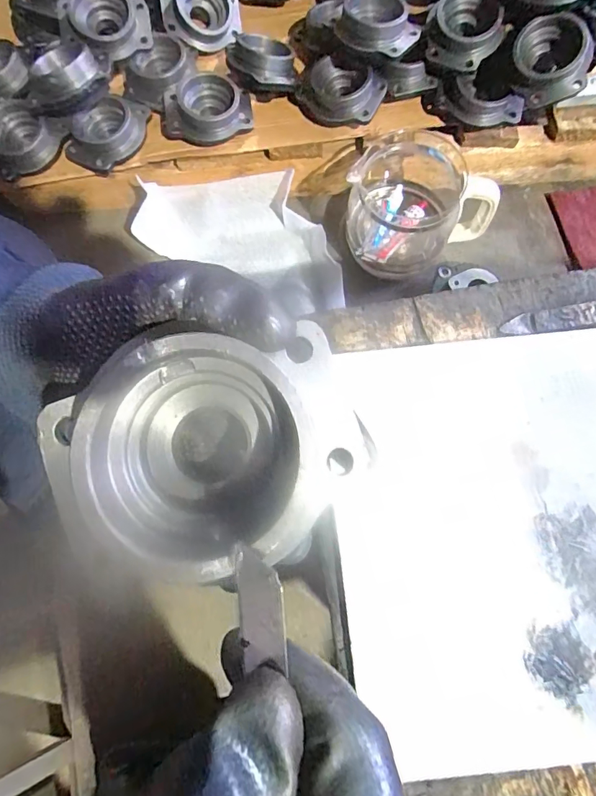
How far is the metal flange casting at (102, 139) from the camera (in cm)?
64.7
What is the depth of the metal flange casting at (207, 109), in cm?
65.6
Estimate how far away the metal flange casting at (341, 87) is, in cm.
64.8
